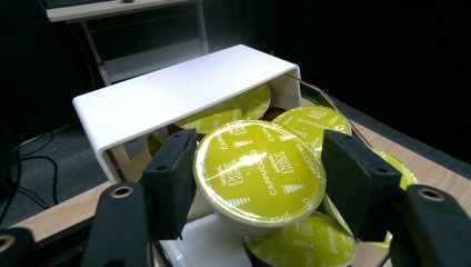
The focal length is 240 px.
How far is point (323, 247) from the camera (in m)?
0.106
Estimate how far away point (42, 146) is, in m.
1.489
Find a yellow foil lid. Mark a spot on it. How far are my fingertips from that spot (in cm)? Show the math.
Where the fingertips would meet: pixel (256, 149), depth ≈ 11.4 cm
Yellow foil lid: pixel (259, 172), depth ≈ 8.7 cm
Forward = object depth − fingertip depth = 8.7 − 11.4 = -2.7 cm
Right of the fingertips ≈ -0.1 cm
Down from the fingertips ≈ 0.7 cm
Straight-line distance = √(forward² + right² + down²) = √((-2.7)² + (-0.1)² + 0.7²) = 2.8 cm
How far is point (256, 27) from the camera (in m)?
2.060
